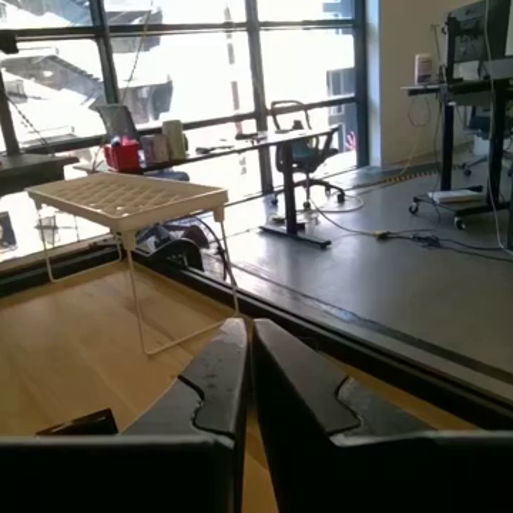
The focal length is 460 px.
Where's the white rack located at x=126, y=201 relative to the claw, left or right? left
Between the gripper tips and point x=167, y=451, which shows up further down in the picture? point x=167, y=451
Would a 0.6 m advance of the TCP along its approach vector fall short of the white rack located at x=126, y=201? no
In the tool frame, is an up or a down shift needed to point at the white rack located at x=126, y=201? down
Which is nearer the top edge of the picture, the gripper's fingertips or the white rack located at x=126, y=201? the white rack located at x=126, y=201
